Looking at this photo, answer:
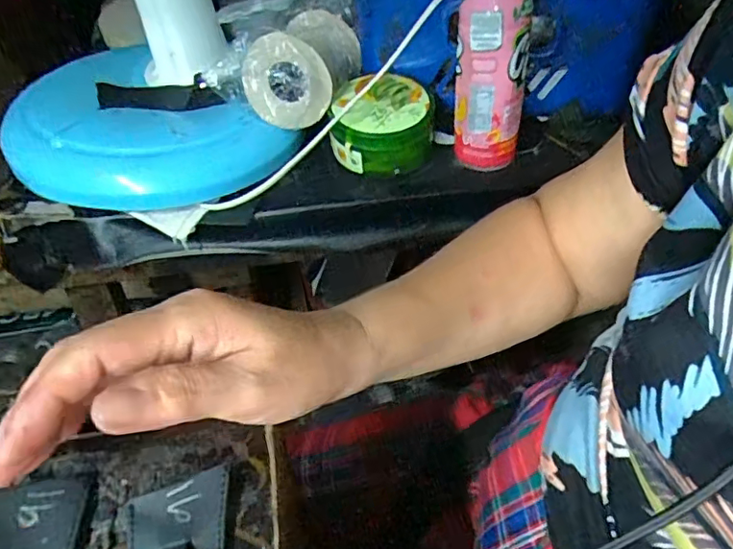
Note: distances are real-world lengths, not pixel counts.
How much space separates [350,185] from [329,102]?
81 mm

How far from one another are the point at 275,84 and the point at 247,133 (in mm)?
54

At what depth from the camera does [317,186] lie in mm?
547

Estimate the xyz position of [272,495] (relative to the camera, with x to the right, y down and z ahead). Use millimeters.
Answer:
(-39, 93, 238)

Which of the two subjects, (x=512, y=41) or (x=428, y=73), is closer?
(x=512, y=41)

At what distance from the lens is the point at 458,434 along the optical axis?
1.447ft

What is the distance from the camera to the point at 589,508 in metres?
0.26

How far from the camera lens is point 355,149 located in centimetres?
53.6

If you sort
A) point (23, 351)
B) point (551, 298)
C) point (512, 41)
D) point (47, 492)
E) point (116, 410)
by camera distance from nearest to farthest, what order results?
point (116, 410) → point (47, 492) → point (551, 298) → point (512, 41) → point (23, 351)

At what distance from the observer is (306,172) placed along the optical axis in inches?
21.54

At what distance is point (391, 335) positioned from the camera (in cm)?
27.4

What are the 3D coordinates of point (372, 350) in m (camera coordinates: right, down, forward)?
(0.003, 0.036, 0.263)

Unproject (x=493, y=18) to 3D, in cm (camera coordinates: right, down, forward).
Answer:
(10.4, -20.9, 45.3)

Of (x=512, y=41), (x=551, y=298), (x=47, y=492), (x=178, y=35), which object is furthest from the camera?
(x=178, y=35)

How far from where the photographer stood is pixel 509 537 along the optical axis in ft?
1.00

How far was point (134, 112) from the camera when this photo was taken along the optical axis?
1.811 feet

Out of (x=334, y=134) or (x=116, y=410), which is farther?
(x=334, y=134)

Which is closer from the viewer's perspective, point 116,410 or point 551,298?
point 116,410

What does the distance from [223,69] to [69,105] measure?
15.4cm

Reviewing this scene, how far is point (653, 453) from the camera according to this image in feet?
0.74

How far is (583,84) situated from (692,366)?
0.43 meters

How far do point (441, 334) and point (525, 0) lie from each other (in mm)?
300

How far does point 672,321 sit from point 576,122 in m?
0.42
